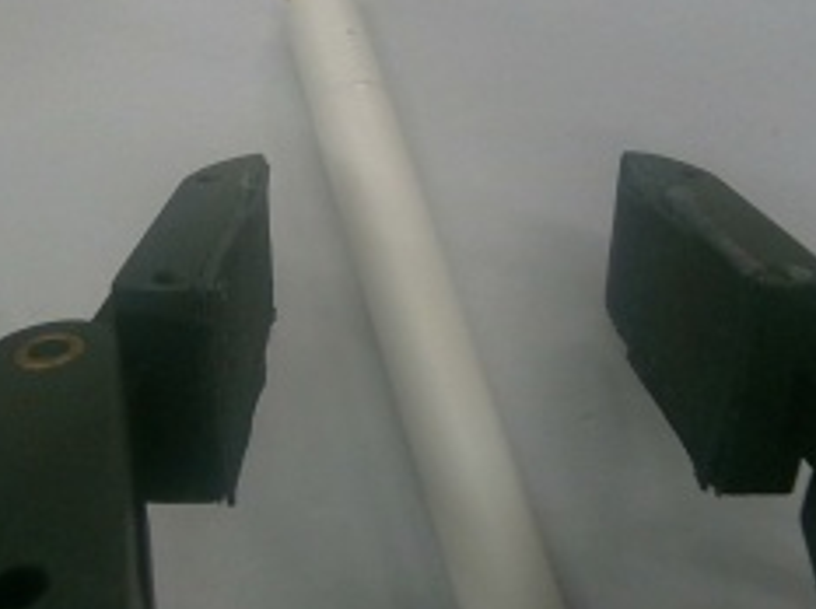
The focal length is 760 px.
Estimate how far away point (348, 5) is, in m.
0.133
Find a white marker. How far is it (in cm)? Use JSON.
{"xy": [506, 582], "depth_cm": 9.7}
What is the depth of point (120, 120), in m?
0.134
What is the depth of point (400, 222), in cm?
11.8
